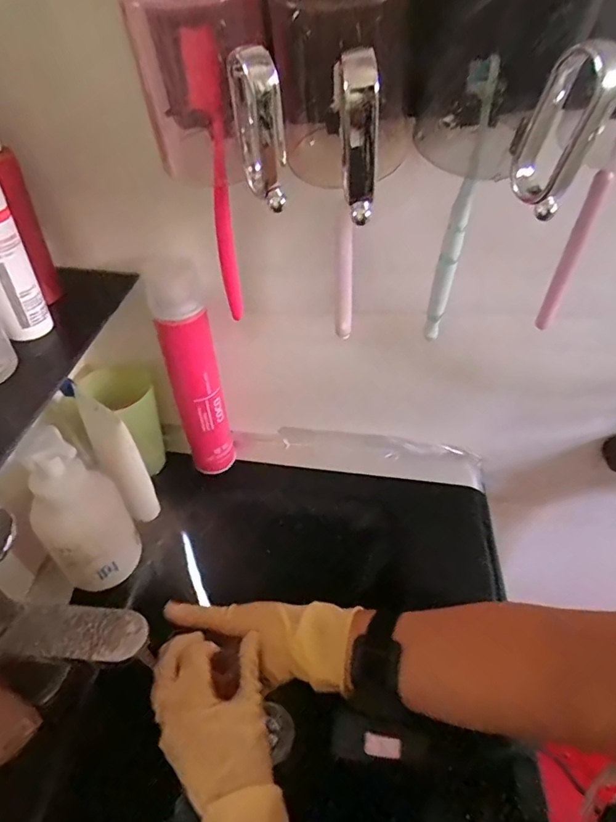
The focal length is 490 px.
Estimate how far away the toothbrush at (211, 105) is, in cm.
33.7
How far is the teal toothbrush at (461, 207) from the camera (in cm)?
32.8
